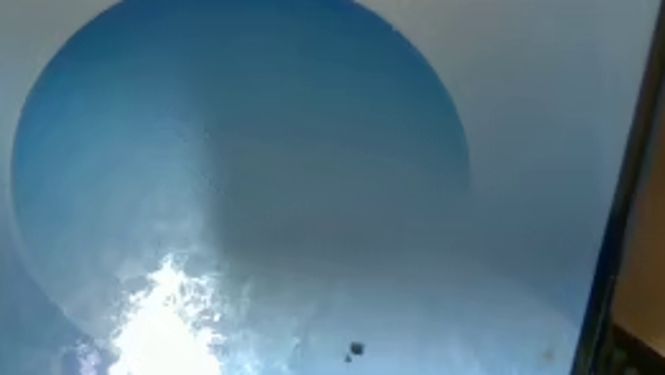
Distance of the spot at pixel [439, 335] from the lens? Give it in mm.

88mm.

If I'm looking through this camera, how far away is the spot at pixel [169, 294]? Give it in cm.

8.3cm.

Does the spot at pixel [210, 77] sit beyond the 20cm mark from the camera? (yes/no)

No.

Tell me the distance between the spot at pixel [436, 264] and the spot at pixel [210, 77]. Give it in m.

0.029m.

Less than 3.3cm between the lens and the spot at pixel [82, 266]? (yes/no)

No.

